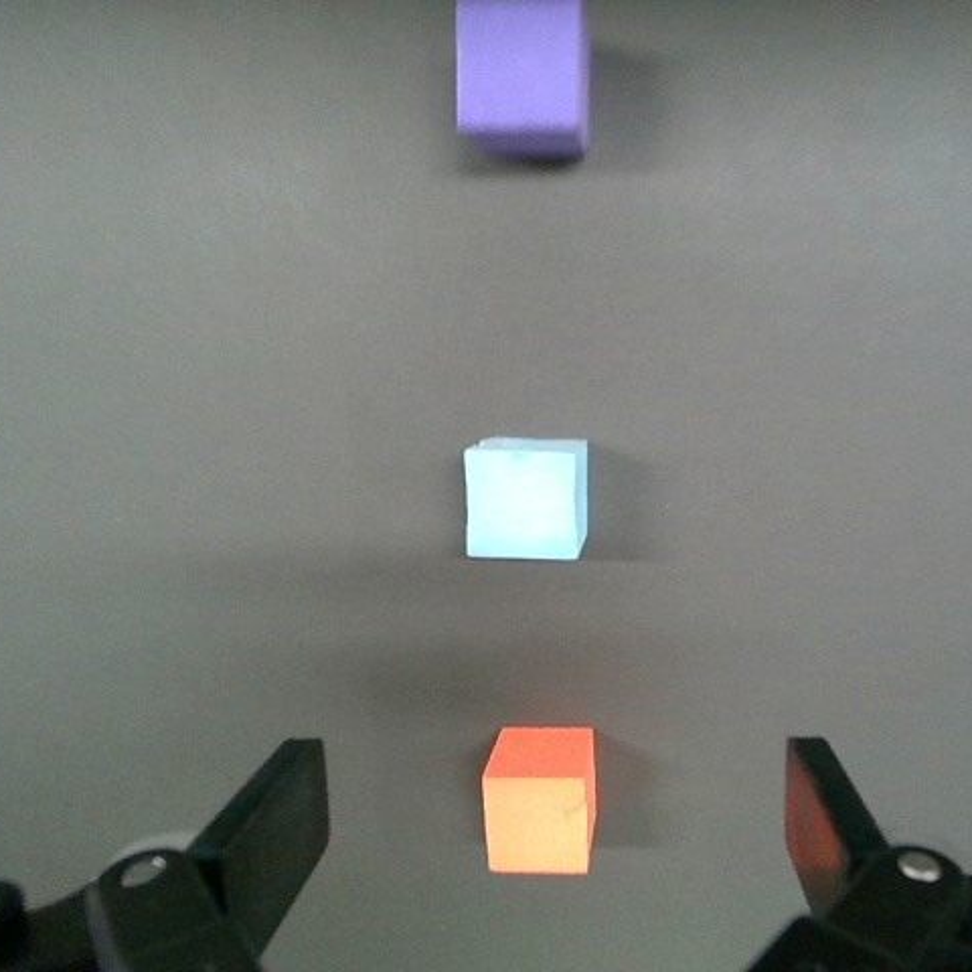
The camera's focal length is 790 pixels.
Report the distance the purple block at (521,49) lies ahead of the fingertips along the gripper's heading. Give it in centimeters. 24.5 centimeters
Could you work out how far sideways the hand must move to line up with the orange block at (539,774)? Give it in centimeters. left 1.7 centimeters
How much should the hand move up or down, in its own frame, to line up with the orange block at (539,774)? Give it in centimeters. down 14.0 centimeters
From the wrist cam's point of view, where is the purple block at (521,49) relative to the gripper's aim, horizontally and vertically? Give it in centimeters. left 2.1 centimeters, up 24.7 centimeters
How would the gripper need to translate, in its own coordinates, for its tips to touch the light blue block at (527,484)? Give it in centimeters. left 2.1 centimeters, up 3.3 centimeters, forward 25.6 centimeters
